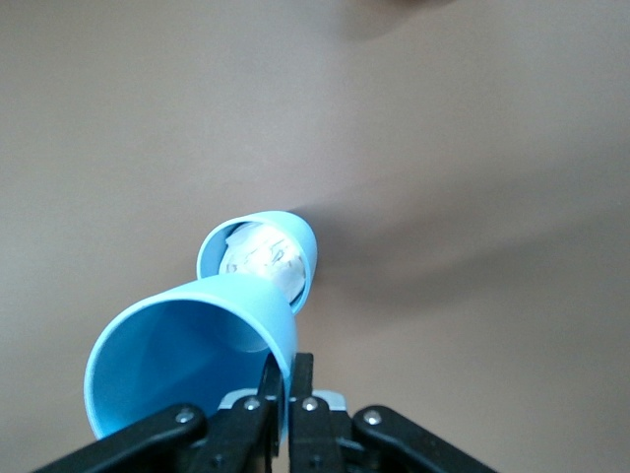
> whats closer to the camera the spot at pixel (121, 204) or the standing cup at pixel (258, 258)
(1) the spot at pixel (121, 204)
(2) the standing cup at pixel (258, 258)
(2) the standing cup at pixel (258, 258)
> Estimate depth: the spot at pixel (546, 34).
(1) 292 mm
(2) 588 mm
(1) 292 mm
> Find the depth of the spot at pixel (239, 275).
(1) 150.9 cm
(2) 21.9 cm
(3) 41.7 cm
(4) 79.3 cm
(2) 21.9 cm
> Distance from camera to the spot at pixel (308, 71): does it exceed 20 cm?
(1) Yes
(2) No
(1) Yes
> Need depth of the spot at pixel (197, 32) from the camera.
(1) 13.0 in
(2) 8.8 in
(1) 13.0 in
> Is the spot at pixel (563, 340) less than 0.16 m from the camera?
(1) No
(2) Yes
(1) No
